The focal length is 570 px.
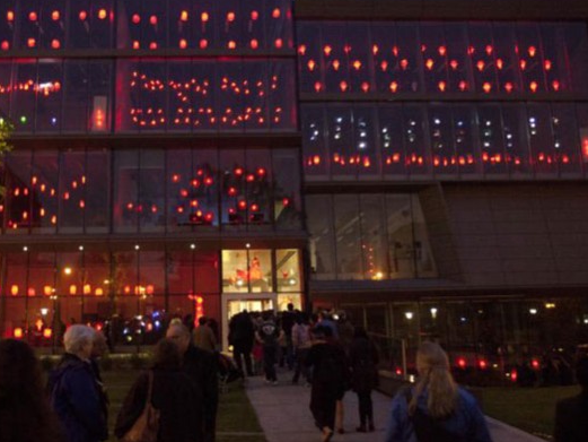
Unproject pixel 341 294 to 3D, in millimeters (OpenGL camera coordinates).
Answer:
(2424, -3871, -30362)

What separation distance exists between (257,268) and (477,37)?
1869 centimetres

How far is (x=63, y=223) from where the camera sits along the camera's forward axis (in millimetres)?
25454

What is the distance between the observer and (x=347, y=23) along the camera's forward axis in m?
32.9

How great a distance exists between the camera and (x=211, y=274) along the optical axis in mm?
26616

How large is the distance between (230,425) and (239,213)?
16.8 metres

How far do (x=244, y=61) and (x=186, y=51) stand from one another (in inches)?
114

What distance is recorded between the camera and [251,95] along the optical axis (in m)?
27.6

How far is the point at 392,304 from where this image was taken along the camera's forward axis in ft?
69.4

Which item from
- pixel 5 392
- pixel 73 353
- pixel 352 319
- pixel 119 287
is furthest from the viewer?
pixel 352 319

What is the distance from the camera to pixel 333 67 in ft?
106

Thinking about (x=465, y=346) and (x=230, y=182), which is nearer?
(x=465, y=346)

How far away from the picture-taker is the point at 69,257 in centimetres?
2580

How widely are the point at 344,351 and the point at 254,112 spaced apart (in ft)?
62.6

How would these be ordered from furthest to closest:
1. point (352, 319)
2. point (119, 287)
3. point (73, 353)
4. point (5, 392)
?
point (352, 319) → point (119, 287) → point (73, 353) → point (5, 392)

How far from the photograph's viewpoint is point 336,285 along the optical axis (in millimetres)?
30063

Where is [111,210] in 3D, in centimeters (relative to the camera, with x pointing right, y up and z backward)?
(-863, 48, -2586)

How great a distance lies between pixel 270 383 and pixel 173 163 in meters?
14.5

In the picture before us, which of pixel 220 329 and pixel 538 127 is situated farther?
pixel 538 127

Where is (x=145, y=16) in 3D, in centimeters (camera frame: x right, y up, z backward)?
(-755, 1037, -2797)

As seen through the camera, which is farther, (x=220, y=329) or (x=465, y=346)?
(x=220, y=329)

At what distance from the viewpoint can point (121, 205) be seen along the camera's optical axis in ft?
85.5

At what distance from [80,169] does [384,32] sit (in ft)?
61.4
